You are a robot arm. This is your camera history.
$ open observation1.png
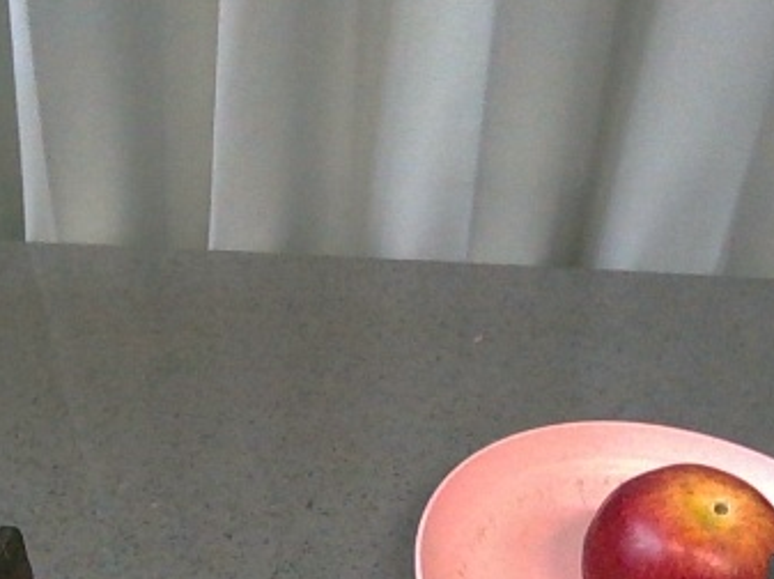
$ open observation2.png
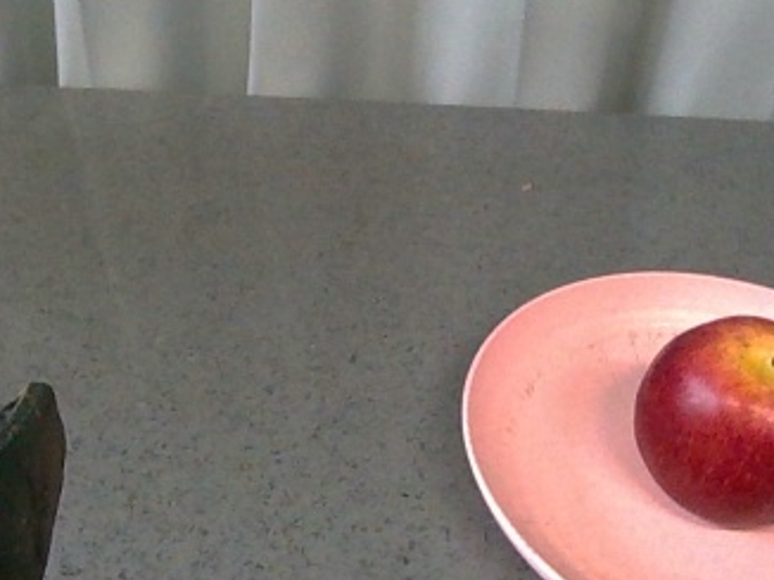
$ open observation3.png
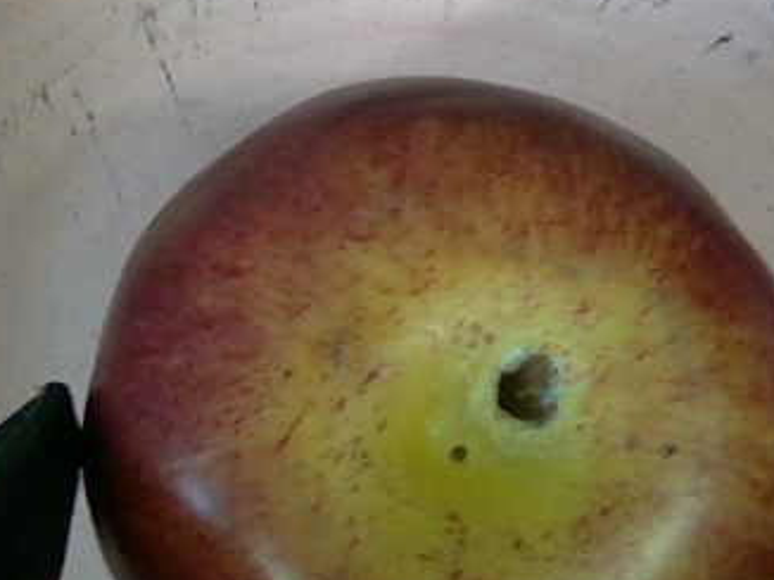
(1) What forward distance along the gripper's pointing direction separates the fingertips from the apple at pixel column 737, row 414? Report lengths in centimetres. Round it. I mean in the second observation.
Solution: 19 cm.
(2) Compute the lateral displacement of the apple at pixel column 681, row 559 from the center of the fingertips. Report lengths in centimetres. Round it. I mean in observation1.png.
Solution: Right by 13 cm.
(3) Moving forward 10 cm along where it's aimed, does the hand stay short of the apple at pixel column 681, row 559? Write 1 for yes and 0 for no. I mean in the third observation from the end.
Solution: 1
